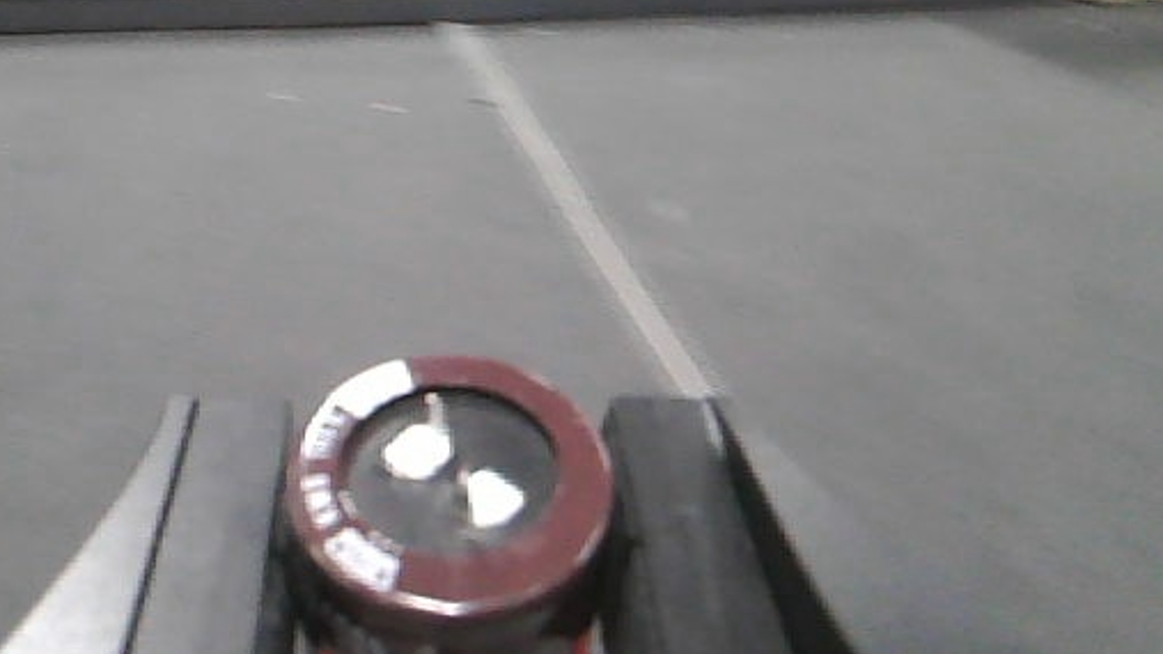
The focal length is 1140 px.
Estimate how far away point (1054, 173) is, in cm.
91.5
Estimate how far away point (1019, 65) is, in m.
1.122
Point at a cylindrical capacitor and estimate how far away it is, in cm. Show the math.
Position in the image: (446, 478)
Edges: (294, 557), (597, 557)
Span in the image = 597 - 294 = 303 px
Physical span ≈ 2.6 cm
Distance from the camera = focal length × physical span / span in the image = 1140 × 2.6 / 303 = 9.8 cm
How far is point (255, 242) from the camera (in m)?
0.767
